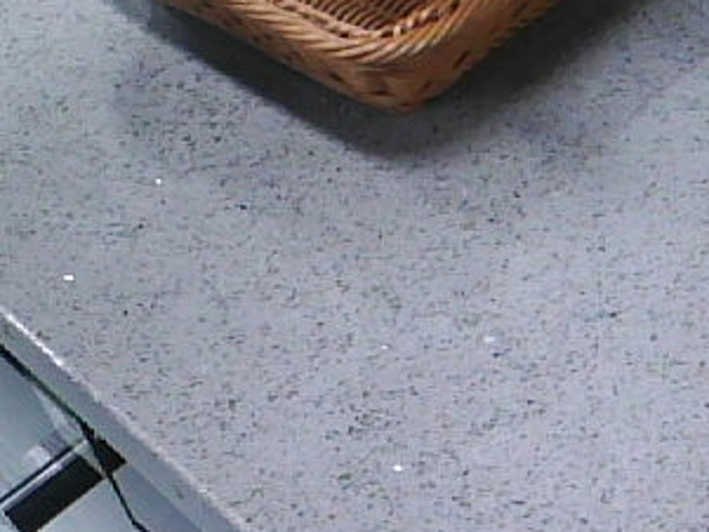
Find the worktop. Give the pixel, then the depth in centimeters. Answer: (408, 326), 42.6 cm
